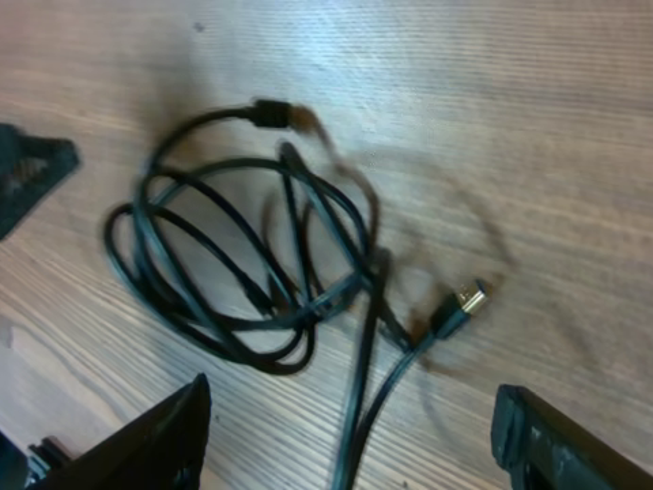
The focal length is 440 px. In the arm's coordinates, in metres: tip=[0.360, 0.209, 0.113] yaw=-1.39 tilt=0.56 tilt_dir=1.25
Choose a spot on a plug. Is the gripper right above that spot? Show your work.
Plug: at (465, 300)
Going straight down, the gripper lands at: (489, 281)
Offset right in the image ≈ -0.010 m
Offset up in the image ≈ -0.010 m
Image right, in the arm's axes = (cos(yaw), sin(yaw)) = (cos(-1.39), sin(-1.39)) = (0.180, -0.984)
Image up, in the arm's axes = (-sin(yaw), cos(yaw)) = (0.984, 0.180)
Move = offset right · image right + offset up · image up = -0.010 · (0.180, -0.984) + (-0.010) · (0.984, 0.180) = (-0.012, 0.008) m
Target = tip + move = (0.360, 0.209) + (-0.012, 0.008) = (0.348, 0.217) m
Distance to move = √((-0.012)² + 0.008²) = 0.014 m
Lined up (within 0.02 m)? 0.014 < 0.02, so yes
